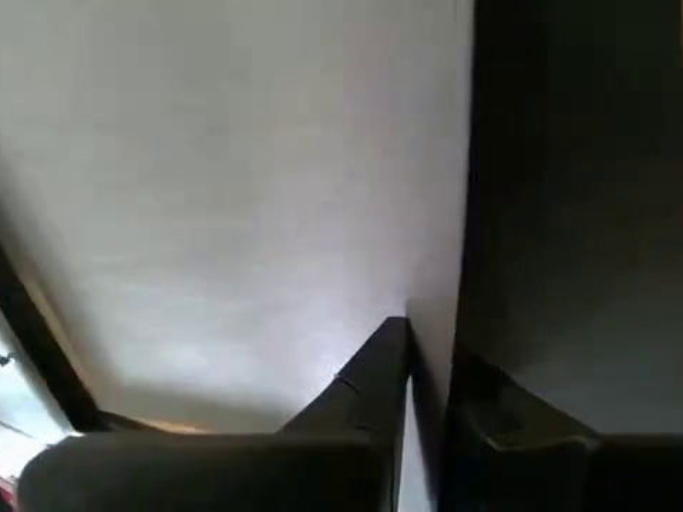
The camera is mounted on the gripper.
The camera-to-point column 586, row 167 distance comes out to 10.3 cm.
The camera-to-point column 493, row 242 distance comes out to 12.1 cm.
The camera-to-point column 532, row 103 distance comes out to 10.2 cm.
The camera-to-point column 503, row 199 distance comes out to 11.5 cm.
